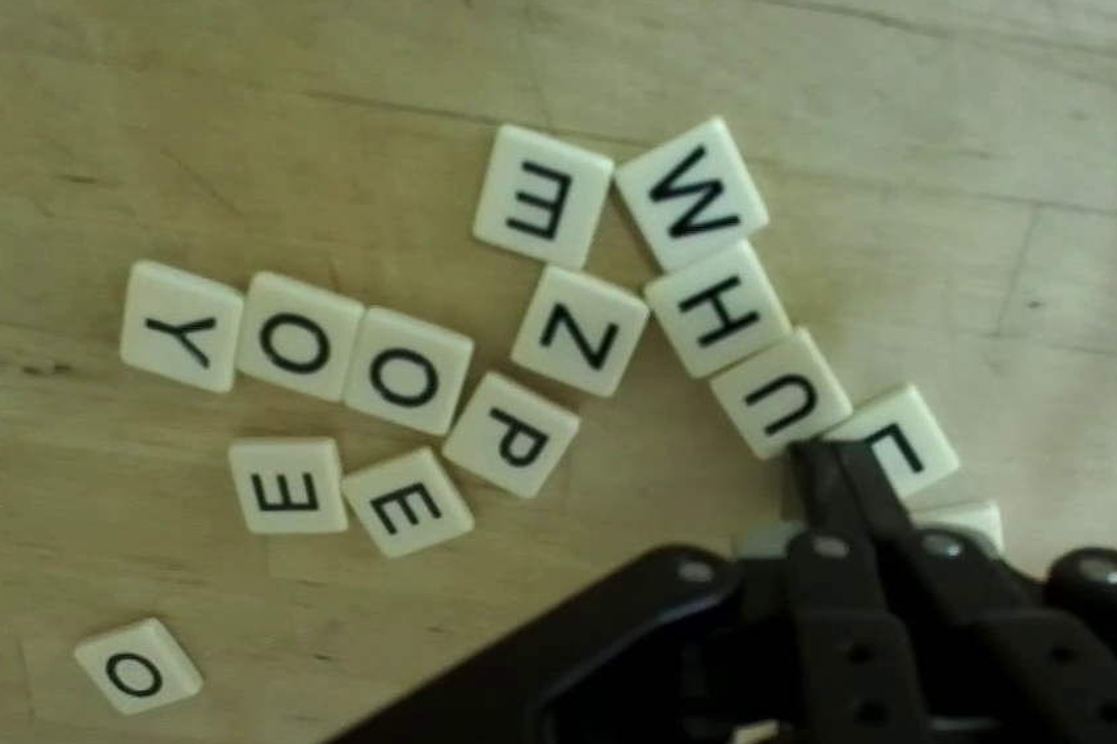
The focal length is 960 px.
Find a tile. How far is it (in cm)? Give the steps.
Position in the image: (179, 333)
Endpoints: (125, 309), (236, 343)
Apparent span = √((236 − 125)² + (343 − 309)²) = 116 px
Actual span ≈ 1.9 cm
Distance from the camera = focal length × actual span / apparent span = 960 × 1.9 / 116 = 15.7 cm
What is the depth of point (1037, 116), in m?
0.15
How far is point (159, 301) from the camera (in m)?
0.16
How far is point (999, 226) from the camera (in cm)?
15.5
